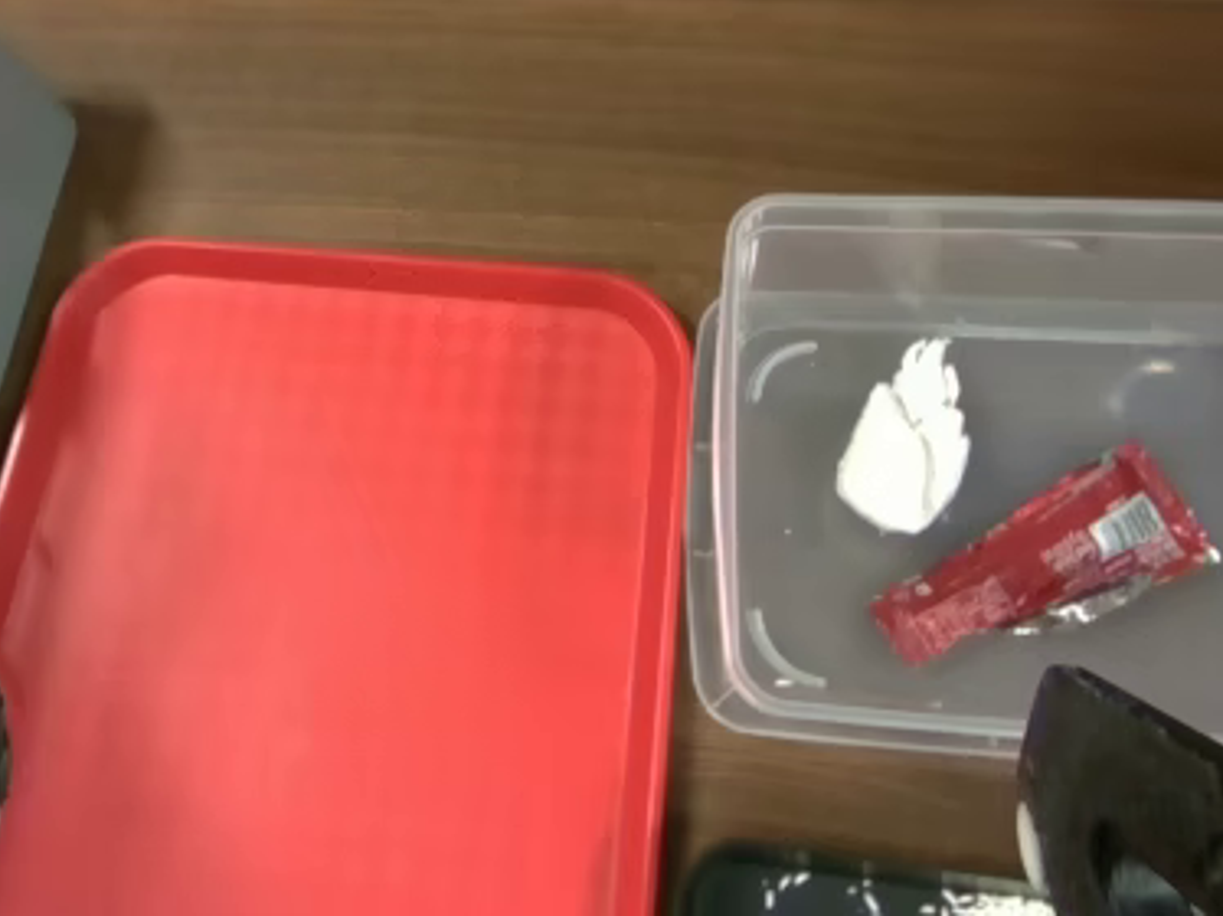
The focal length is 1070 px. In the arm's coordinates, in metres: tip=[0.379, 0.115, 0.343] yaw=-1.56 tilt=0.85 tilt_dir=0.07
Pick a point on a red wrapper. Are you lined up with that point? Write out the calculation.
Red wrapper: pixel (1106, 534)
Going straight down, the gripper lands at: (574, 777)
Gap right in the image ≈ 0.211 m
Gap up in the image ≈ 0.087 m
Image right, in the arm's axes = (cos(yaw), sin(yaw)) = (cos(-1.56), sin(-1.56)) = (0.011, -1.000)
Image up, in the arm's axes = (-sin(yaw), cos(yaw)) = (1.000, 0.011)
Move = gap right × image right + gap up × image up = 0.211 × (0.011, -1.000) + 0.087 × (1.000, 0.011) = (0.089, -0.210) m
New position = tip + move = (0.379, 0.115) + (0.089, -0.210) = (0.468, -0.095) m
Distance to move = √(0.089² + (-0.210)²) = 0.228 m
Lined up (within 0.02 m)? 0.228 ≥ 0.02, so no
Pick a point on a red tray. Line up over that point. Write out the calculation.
Red tray: pixel (315, 619)
Going straight down, the gripper lands at: (574, 777)
Gap right in the image ≈ -0.108 m
Gap up in the image ≈ 0.061 m
Image right, in the arm's axes = (cos(yaw), sin(yaw)) = (cos(-1.56), sin(-1.56)) = (0.011, -1.000)
Image up, in the arm's axes = (-sin(yaw), cos(yaw)) = (1.000, 0.011)
Move = gap right × image right + gap up × image up = -0.108 × (0.011, -1.000) + 0.061 × (1.000, 0.011) = (0.060, 0.109) m
New position = tip + move = (0.379, 0.115) + (0.060, 0.109) = (0.439, 0.224) m
Distance to move = √(0.060² + 0.109²) = 0.124 m
Lined up before moving (within 0.02 m)? 0.124 ≥ 0.02, so no
